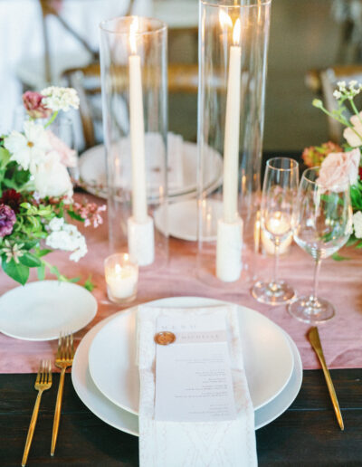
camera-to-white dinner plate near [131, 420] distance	1.09 m
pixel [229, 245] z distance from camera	1.38 m
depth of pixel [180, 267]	1.44 m
